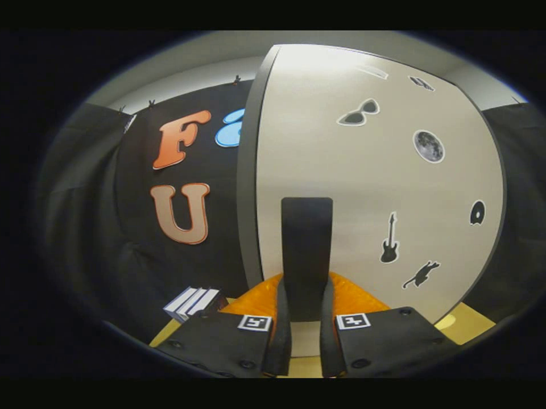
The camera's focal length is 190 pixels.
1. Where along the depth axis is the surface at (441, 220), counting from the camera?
14.3 cm
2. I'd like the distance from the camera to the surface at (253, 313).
8.1 cm
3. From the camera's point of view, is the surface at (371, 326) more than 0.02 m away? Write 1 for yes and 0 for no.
1
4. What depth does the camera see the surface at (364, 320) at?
5.9 cm
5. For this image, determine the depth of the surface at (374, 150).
14.5 cm
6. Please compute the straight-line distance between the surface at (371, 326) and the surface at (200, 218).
72.2 cm
